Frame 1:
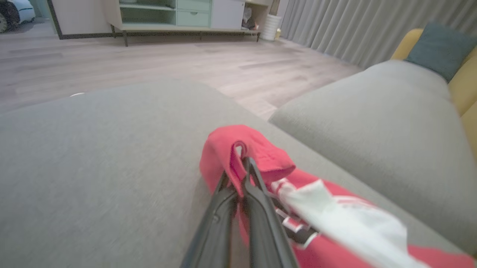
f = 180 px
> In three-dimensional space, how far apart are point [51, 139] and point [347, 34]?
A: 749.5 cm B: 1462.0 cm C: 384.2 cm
C
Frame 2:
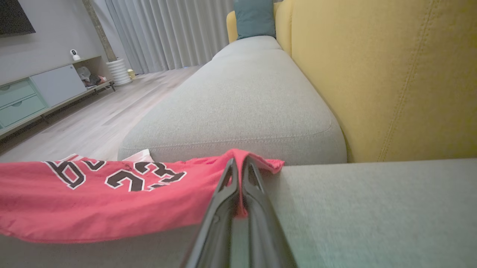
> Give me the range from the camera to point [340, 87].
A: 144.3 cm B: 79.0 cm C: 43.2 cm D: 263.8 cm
C
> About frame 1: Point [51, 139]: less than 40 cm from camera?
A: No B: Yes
B
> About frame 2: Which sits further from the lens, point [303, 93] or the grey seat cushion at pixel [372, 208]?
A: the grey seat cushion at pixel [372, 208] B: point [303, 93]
B
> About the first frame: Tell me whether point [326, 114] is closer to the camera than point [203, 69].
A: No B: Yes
B
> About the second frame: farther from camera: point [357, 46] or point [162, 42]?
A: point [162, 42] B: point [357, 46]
A
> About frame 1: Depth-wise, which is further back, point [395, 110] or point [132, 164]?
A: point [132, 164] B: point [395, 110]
B
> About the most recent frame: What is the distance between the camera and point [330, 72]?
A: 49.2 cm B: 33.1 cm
A
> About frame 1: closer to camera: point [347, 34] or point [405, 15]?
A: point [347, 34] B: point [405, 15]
B
